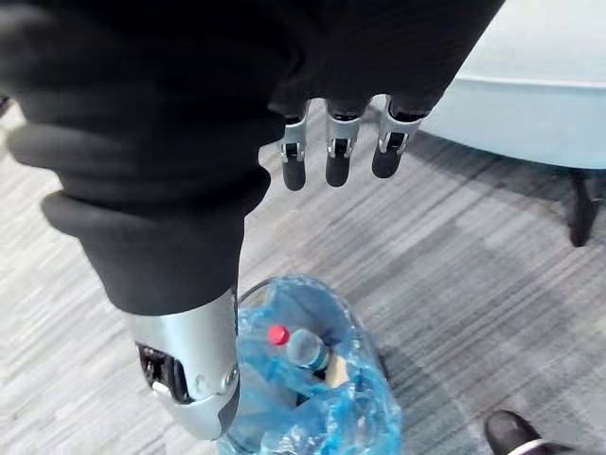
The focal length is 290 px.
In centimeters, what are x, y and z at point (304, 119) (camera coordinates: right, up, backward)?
(0.3, 4.4, -10.7)

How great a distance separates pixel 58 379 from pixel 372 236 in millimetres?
993

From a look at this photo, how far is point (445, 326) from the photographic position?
0.490 meters

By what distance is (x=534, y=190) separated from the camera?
1.737 feet

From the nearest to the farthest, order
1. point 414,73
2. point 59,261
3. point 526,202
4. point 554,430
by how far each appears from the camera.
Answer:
point 414,73
point 554,430
point 526,202
point 59,261

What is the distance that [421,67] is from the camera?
6.1cm

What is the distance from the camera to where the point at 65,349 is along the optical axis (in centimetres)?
88.6

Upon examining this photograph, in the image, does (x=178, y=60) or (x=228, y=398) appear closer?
(x=178, y=60)

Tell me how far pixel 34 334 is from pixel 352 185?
120.7 centimetres

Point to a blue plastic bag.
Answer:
[365, 407]

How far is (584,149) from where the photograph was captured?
33.4cm

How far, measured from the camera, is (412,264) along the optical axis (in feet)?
1.841

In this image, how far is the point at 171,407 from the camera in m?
0.070

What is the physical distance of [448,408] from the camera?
0.439 metres

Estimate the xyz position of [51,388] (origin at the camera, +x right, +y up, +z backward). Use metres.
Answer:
(-0.725, -0.445, -0.831)

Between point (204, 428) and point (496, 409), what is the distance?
0.510m

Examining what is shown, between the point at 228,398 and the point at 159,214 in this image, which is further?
the point at 228,398

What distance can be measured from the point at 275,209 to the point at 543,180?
579 millimetres

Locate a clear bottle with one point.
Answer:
(307, 348)
